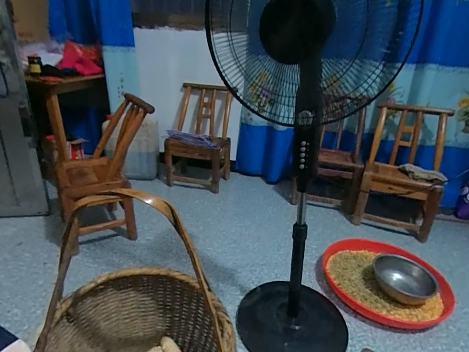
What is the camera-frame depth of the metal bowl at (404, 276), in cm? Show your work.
Opposite edges: (373, 259), (433, 296)
True size parallel to the image plane ≈ 27.3 cm
Size in the image = √((433 − 373)² + (296 − 259)²) = 70 px
Focal length ≈ 300 px
Distance from the camera = focal length × true size ÷ size in the image = 300 × 27.3 ÷ 70 = 117.0 cm
